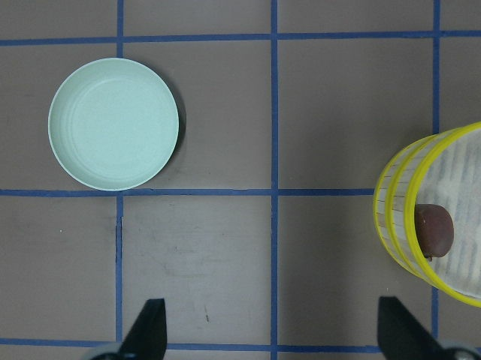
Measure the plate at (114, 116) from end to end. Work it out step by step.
True size: about 19.9 cm
Endpoints: (113, 58), (113, 190)
Size in the image = 190 - 58 = 132 px
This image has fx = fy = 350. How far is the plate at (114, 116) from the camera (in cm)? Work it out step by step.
Distance from the camera = focal length * true size / size in the image = 350 * 19.9 / 132 = 52.8 cm
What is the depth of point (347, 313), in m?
0.53
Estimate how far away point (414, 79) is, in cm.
52.5
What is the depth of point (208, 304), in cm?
53.8
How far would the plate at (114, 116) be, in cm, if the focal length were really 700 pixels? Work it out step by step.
Distance from the camera = focal length * true size / size in the image = 700 * 19.9 / 132 = 105.5 cm
